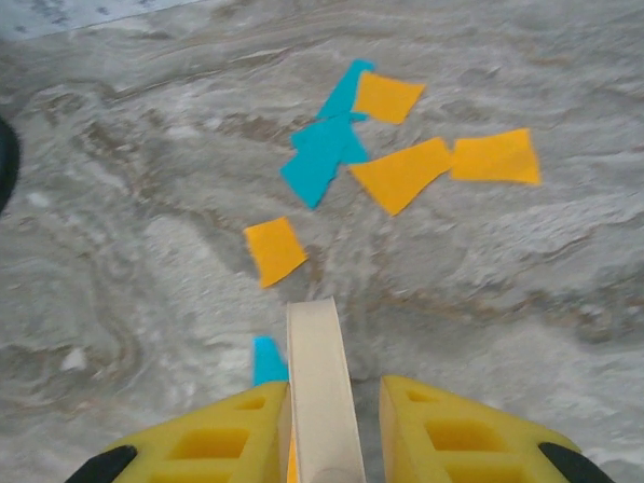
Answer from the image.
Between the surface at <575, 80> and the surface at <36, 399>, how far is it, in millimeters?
roughly 489 mm
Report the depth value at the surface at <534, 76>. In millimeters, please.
I'd estimate 341 mm.
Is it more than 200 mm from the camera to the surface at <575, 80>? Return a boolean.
true
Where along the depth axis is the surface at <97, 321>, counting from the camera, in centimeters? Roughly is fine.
It's about 34 cm away.
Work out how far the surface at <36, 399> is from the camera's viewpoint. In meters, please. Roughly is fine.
The camera is 0.32 m from the surface at <36, 399>.
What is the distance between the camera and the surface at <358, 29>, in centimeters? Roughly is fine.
I'd estimate 41 cm.
